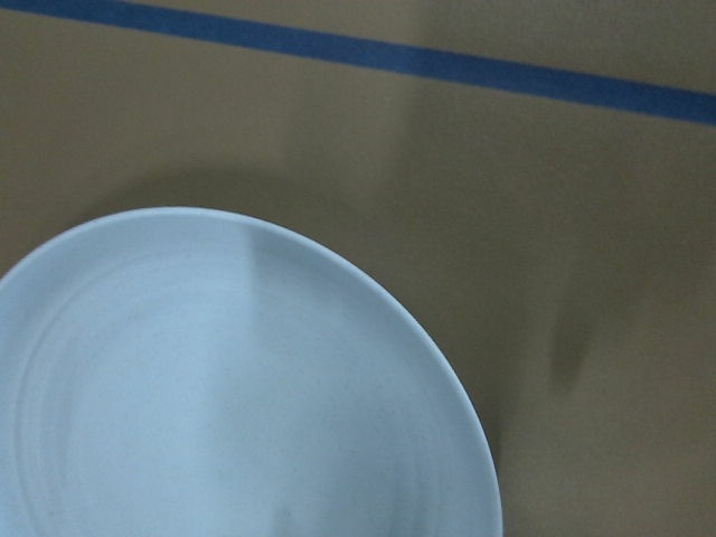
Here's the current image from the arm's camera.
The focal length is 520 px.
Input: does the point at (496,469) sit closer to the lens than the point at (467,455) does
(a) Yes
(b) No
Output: b
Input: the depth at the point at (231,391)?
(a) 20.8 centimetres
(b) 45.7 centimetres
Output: a
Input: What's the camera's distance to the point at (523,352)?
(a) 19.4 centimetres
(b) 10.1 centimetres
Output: a
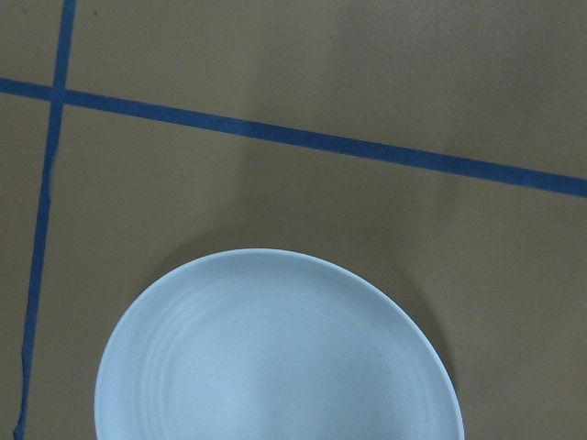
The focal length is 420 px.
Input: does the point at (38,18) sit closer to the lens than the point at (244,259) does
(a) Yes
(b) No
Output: b
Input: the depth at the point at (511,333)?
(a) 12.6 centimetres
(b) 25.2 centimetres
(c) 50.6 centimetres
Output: b
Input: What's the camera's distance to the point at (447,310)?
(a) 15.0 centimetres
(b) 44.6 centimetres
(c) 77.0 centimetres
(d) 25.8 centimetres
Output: d
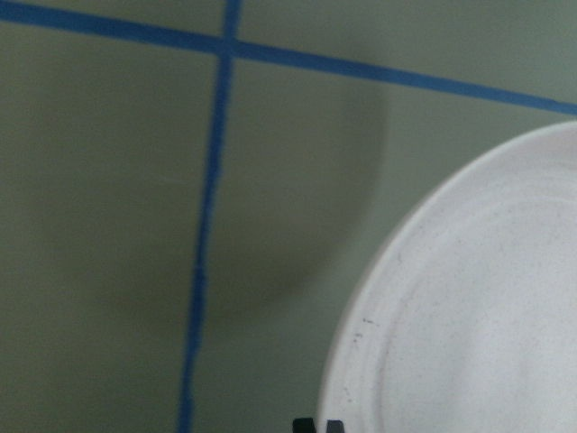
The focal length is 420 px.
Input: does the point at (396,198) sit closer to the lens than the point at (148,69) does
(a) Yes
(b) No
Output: b
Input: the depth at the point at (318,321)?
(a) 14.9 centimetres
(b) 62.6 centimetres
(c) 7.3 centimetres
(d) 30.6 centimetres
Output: d
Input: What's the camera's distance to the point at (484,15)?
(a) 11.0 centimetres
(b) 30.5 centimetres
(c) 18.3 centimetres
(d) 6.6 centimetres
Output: b
